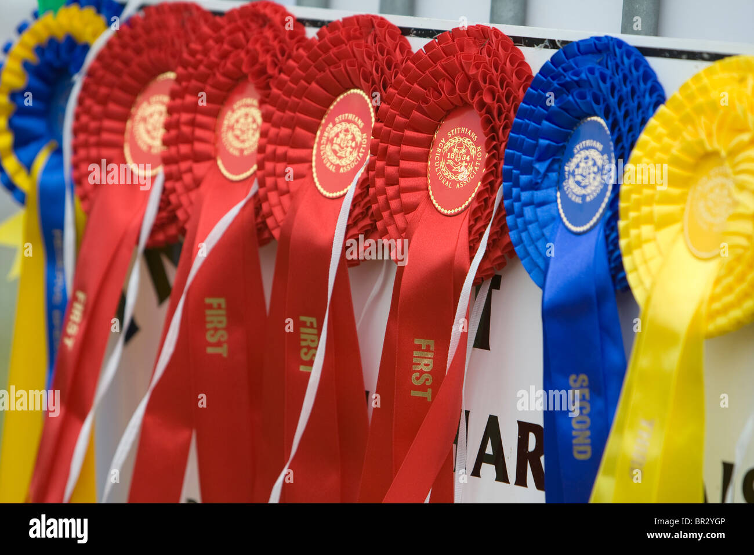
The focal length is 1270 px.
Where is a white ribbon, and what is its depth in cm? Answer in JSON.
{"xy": [323, 336], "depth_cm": 63.6}
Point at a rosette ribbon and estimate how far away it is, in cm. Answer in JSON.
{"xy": [315, 261], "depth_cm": 65.0}
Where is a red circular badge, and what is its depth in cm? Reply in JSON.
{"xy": [456, 161], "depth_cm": 62.1}
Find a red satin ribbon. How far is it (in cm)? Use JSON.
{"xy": [105, 221], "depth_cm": 73.9}
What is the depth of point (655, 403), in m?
0.535
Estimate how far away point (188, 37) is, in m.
0.730
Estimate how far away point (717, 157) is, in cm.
54.1
